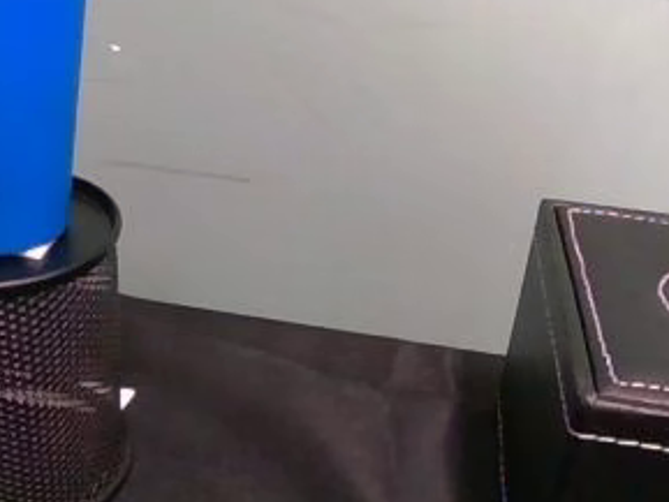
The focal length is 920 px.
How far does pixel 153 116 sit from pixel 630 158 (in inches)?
13.33

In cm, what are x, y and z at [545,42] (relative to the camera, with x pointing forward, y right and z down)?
(60.9, 13.6, -13.5)

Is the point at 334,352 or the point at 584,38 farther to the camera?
the point at 584,38

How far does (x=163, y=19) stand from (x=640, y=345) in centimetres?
47.7

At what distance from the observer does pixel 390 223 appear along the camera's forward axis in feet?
2.25

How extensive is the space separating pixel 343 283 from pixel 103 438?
16.91 inches

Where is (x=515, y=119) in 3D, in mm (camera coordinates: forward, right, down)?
(636, 121, -90)

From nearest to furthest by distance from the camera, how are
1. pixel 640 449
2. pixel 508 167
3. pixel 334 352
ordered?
pixel 640 449 < pixel 334 352 < pixel 508 167

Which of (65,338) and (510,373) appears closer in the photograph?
(65,338)

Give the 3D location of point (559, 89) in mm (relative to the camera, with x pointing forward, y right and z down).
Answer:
(621, 147, -107)

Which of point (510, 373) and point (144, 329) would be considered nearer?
point (510, 373)

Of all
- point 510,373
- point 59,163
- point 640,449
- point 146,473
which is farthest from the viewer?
point 510,373

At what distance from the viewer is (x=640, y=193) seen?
646 millimetres

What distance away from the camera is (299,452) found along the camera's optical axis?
0.34 m

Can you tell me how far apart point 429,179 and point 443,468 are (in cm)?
35.1

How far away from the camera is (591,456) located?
0.23 meters

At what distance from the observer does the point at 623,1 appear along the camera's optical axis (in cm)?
59.0

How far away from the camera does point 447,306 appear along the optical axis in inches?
28.03

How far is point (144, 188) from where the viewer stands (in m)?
0.70

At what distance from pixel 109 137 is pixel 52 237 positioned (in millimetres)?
440

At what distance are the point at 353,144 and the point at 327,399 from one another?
323 millimetres

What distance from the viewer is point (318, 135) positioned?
2.173 ft

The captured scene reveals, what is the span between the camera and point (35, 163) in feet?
0.81
